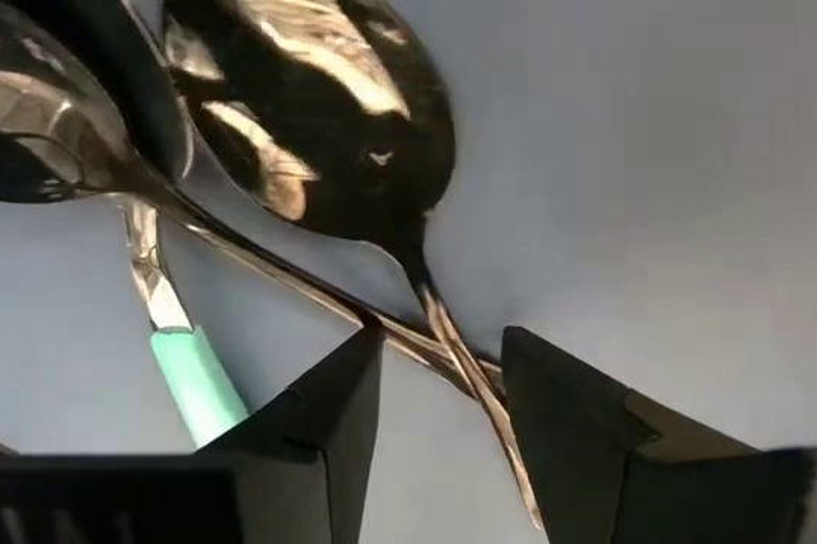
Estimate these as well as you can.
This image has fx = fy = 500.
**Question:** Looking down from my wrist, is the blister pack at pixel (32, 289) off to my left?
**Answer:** blister pack not visible

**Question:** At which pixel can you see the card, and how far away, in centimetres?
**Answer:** no card visible

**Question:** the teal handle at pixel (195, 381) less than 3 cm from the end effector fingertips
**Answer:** no

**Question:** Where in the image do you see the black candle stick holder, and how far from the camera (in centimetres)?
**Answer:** black candle stick holder not found

